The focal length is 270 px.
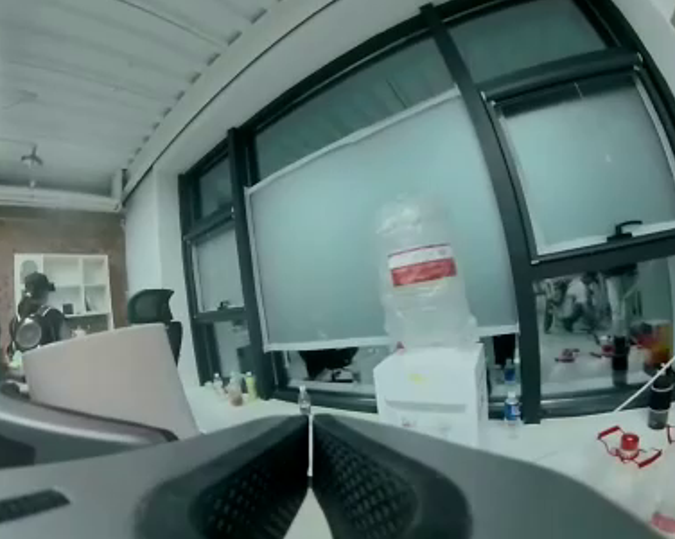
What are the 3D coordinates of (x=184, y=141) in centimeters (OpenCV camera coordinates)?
(-130.5, -113.8, 202.5)

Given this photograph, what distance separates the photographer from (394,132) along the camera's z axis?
4.610ft

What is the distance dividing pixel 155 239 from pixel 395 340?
2.423 m

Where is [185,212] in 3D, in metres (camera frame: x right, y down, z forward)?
(-1.524, -0.591, 2.477)

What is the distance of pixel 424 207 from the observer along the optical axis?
763 millimetres

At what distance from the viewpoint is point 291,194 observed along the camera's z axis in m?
1.773

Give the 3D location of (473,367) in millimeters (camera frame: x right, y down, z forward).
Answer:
(350, 245, 643)

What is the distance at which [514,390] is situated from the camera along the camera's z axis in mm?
1205

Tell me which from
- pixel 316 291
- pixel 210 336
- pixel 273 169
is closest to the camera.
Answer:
pixel 316 291

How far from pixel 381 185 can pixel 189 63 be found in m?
1.676

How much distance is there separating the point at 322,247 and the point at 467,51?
1.412 meters

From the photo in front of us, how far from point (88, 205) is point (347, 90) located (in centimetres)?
304.4

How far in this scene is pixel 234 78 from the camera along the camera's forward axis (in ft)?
5.232

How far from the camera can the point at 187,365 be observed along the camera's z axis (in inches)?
87.18

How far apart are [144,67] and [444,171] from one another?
83.95 inches

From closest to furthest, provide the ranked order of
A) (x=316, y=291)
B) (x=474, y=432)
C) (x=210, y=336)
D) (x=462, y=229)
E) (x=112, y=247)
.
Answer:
1. (x=474, y=432)
2. (x=462, y=229)
3. (x=316, y=291)
4. (x=210, y=336)
5. (x=112, y=247)

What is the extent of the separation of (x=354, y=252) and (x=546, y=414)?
1233 millimetres

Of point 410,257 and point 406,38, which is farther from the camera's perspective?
point 406,38

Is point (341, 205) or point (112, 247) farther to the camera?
point (112, 247)

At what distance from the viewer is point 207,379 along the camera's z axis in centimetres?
232.9

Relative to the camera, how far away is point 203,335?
7.769 feet

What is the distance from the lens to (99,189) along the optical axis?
254.3 centimetres
